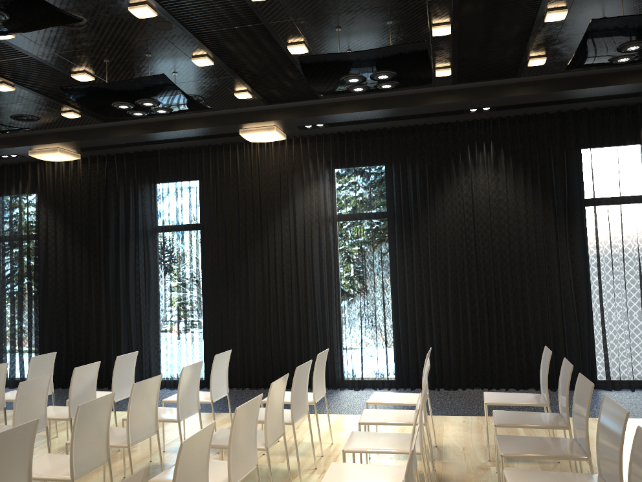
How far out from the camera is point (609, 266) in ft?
22.7

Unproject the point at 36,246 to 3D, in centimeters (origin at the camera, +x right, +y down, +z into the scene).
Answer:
(-431, 8, 870)

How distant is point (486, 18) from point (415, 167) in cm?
285

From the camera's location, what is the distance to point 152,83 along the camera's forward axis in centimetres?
513

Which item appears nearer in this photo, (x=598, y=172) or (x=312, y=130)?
(x=598, y=172)

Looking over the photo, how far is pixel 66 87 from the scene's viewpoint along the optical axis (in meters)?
5.21

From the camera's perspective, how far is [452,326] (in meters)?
7.30

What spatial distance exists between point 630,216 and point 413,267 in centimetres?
269

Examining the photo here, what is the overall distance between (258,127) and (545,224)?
3887mm

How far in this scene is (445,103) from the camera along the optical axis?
6814 millimetres

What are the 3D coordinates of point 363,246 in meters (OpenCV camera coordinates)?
(0.57, 0.07, 7.78)

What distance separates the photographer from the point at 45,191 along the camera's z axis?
8.86 meters

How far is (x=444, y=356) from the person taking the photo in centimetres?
730

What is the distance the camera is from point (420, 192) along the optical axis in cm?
749

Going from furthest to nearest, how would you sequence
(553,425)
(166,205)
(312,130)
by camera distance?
1. (166,205)
2. (312,130)
3. (553,425)

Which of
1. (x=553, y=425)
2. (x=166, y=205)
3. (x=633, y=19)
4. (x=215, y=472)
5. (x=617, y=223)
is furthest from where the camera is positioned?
(x=166, y=205)

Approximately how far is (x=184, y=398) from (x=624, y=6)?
4.85 m

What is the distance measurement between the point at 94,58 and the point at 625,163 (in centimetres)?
610

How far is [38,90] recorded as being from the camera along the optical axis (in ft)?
20.6

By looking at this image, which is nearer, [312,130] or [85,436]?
[85,436]

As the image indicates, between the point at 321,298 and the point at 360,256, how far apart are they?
2.51ft

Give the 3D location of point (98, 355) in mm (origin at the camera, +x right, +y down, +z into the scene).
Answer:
(-3295, 1688, 8494)

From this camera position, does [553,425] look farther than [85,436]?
Yes
